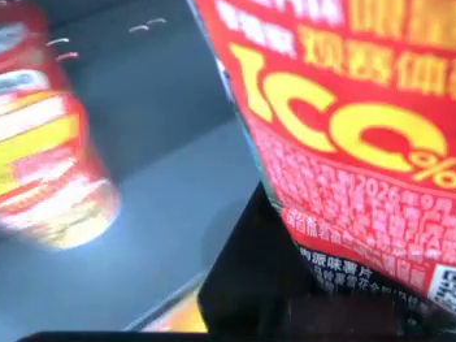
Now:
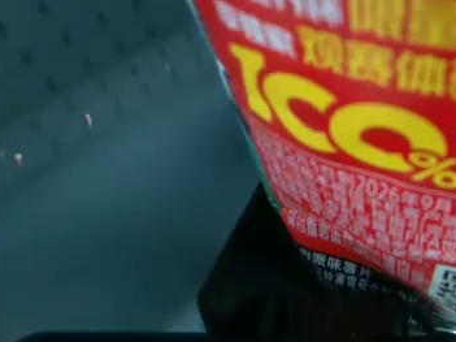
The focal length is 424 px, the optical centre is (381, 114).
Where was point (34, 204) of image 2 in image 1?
[146, 52]
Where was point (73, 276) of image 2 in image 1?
[170, 90]
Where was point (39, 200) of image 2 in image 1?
[149, 50]
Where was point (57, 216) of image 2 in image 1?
[160, 59]
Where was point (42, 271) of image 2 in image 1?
[152, 85]
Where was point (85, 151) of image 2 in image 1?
[177, 27]
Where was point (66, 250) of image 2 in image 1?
[166, 77]
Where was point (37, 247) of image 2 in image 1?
[148, 73]
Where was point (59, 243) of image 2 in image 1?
[161, 73]
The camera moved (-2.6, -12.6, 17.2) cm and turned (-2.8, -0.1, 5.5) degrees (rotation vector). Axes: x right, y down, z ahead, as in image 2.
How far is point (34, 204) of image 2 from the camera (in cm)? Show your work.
Same point in image 1: (146, 52)
Lens distortion: too large to triangulate
Estimated depth ≈ 28.2 cm
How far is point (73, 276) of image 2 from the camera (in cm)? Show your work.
Same point in image 1: (170, 90)
Lens distortion: too large to triangulate
Estimated depth ≈ 26.1 cm
